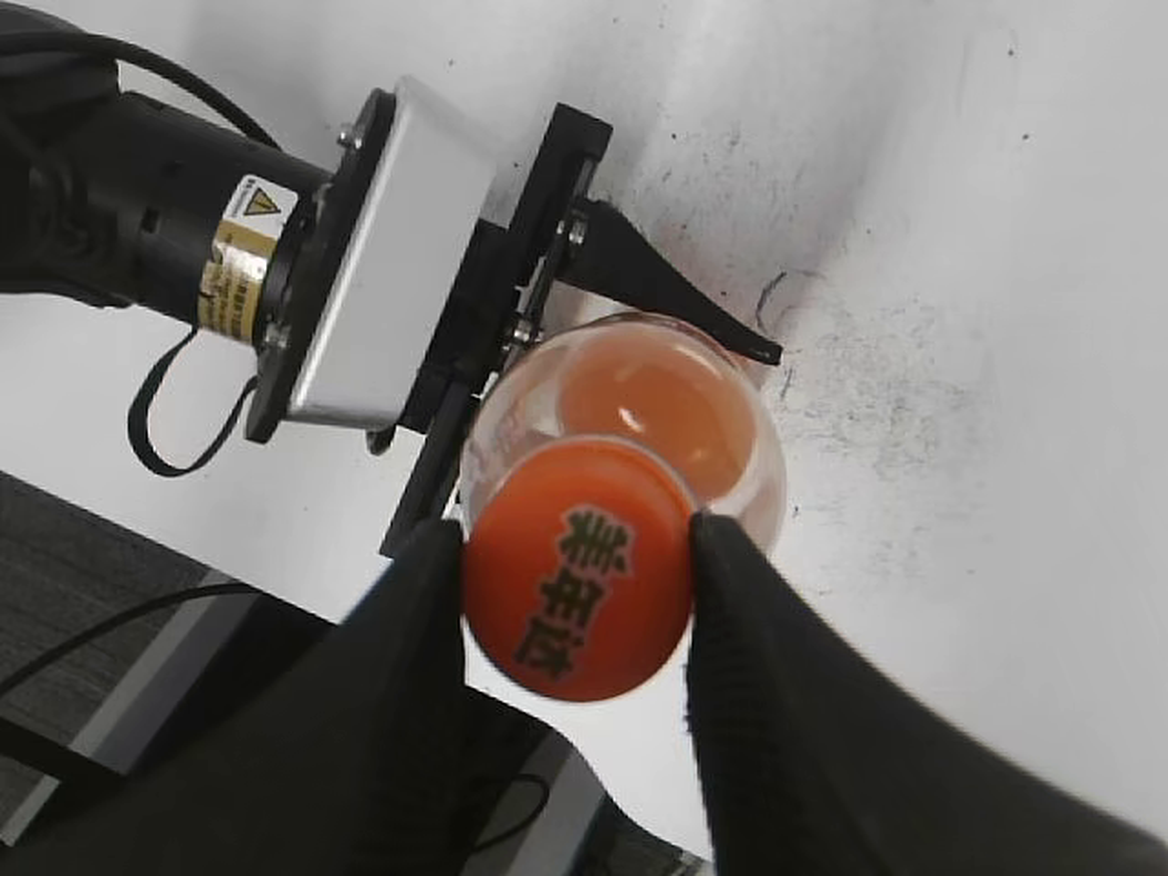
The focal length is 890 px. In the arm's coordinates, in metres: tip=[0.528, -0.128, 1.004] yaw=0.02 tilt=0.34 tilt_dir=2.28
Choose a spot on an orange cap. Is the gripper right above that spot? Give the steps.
Orange cap: pixel (579, 594)
Spot straight below the gripper: (580, 592)
Gap right in the image ≈ 0.002 m
Gap up in the image ≈ 0.004 m
Image right, in the arm's axes = (cos(yaw), sin(yaw)) = (cos(0.02), sin(0.02)) = (1.000, 0.020)
Image up, in the arm's axes = (-sin(yaw), cos(yaw)) = (-0.020, 1.000)
Move = gap right × image right + gap up × image up = 0.002 × (1.000, 0.020) + 0.004 × (-0.020, 1.000) = (0.002, 0.004) m
Goal = tip + move = (0.528, -0.128) + (0.002, 0.004) = (0.530, -0.124) m
Length of the move = √(0.002² + 0.004²) = 0.004 m
Lined up (within 0.02 m)? 0.004 < 0.02, so yes
